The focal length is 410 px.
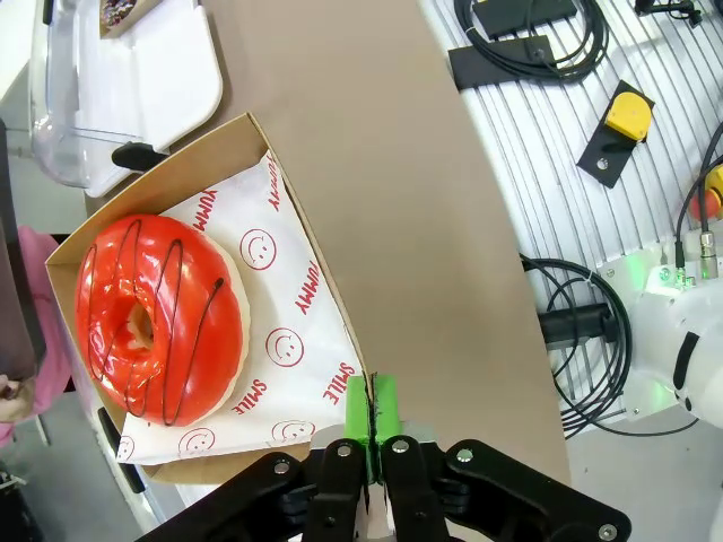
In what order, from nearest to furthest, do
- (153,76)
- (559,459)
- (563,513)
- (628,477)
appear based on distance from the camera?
1. (563,513)
2. (559,459)
3. (153,76)
4. (628,477)

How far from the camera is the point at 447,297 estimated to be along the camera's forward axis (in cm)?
41.6

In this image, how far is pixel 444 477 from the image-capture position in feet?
0.309

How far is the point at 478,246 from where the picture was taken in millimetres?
402

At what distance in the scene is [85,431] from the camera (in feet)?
6.739

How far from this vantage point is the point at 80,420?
2054 millimetres

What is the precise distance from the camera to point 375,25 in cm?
41.0

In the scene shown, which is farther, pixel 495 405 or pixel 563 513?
pixel 495 405

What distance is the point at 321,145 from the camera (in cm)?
44.2

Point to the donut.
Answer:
(192, 338)

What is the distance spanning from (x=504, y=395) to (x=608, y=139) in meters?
0.364

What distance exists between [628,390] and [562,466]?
18.0 cm

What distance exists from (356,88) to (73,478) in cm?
322.2

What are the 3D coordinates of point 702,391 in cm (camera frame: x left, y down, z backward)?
(-31.4, 10.6, -27.0)

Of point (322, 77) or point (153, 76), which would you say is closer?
point (322, 77)

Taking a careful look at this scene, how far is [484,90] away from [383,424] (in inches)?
20.76

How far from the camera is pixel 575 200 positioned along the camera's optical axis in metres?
0.495

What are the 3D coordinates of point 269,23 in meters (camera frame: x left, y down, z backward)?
(0.118, -0.326, -0.447)
